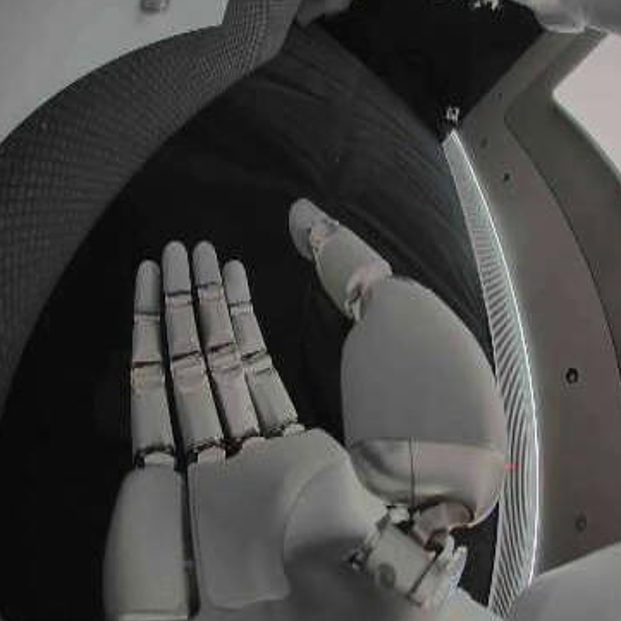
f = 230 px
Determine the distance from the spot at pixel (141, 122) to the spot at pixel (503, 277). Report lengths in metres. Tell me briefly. Somewhere around 2.13 m.
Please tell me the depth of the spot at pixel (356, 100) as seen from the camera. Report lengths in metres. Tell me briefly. 1.49 m from the camera.
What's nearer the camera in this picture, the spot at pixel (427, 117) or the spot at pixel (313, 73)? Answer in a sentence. The spot at pixel (313, 73) is closest.
